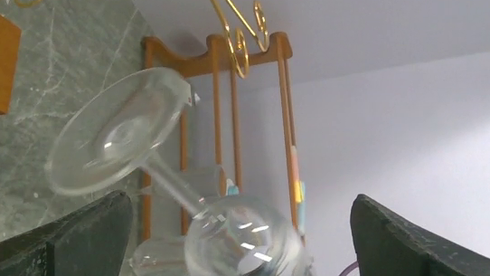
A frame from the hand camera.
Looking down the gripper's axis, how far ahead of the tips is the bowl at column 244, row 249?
The bowl at column 244, row 249: 12 millimeters.
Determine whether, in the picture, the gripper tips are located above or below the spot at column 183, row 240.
In the picture, the gripper tips are above the spot at column 183, row 240.
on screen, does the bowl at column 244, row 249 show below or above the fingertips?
In the picture, the bowl at column 244, row 249 is below the fingertips.
